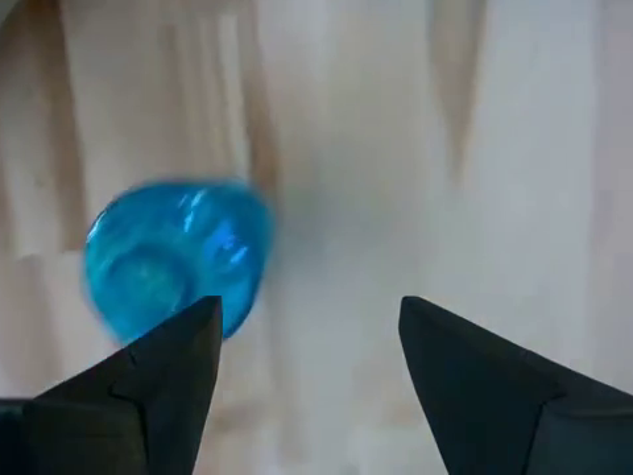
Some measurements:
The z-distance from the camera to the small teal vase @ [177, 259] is 13.3 centimeters.
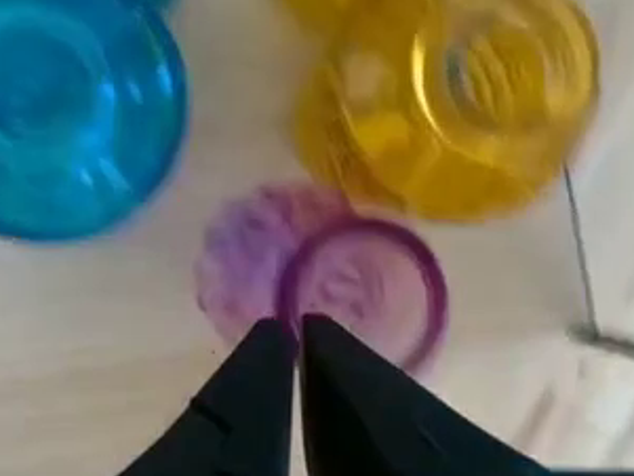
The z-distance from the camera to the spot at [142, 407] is 24.2 centimeters.
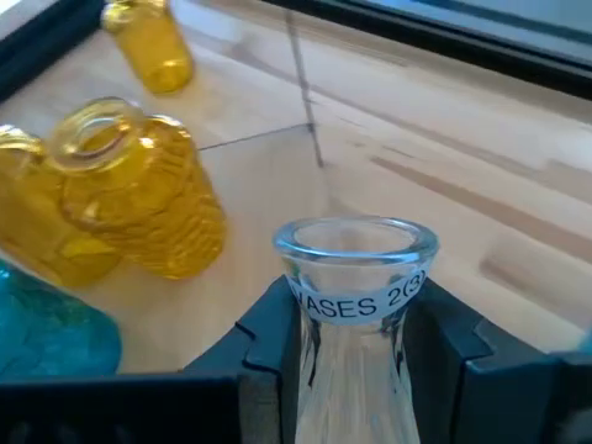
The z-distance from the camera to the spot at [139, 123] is 18.6 centimeters.
